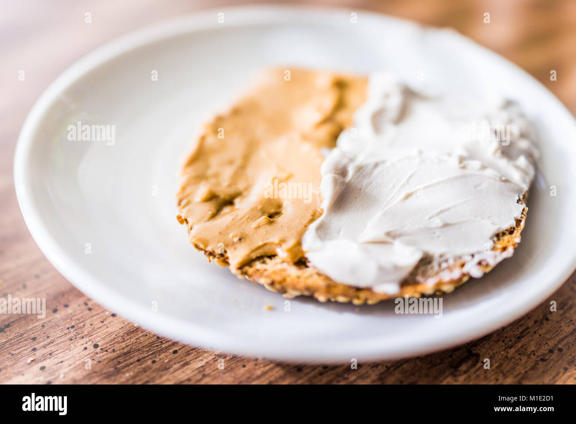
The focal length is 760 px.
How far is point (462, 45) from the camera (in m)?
0.269
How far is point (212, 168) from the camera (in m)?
0.223
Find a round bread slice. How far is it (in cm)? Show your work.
Position in the image: (297, 159)
Endpoints: (200, 135), (453, 288)
Apparent size = √((453 − 200)² + (288 − 135)²) = 296 px
Actual size ≈ 8.4 cm
Depth = focal length × actual size / apparent size = 760 × 8.4 / 296 = 21.6 cm
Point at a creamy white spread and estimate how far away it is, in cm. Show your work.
Position in the image: (420, 184)
Endpoints: (307, 257), (523, 117)
Apparent size = √((523 − 307)² + (257 − 117)²) = 257 px
Actual size ≈ 6.9 cm
Depth = focal length × actual size / apparent size = 760 × 6.9 / 257 = 20.4 cm
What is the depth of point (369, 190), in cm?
20.3
